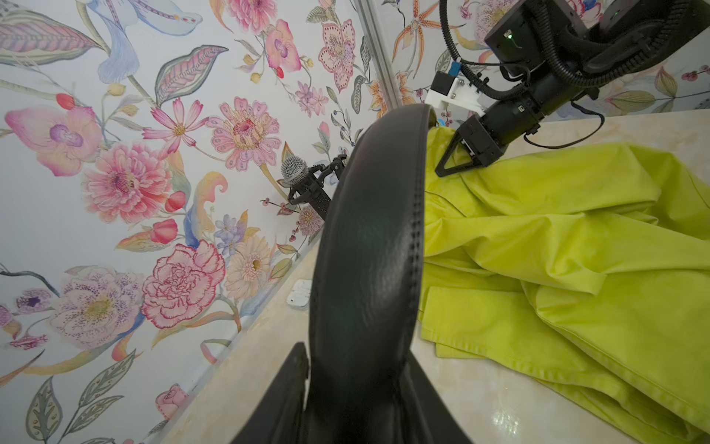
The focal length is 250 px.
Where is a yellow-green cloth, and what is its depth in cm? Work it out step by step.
Location: (557, 230)
Opposite edges: (563, 395), (576, 148)
Size in pixels = √((576 − 563)² + (395 − 148)²) = 247 px
Physical size ≈ 28.2 cm
Depth = focal length × physical size / size in pixels = 250 × 28.2 / 247 = 28.5 cm
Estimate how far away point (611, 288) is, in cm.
27.0
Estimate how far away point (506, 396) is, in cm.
29.0
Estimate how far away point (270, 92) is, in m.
0.550
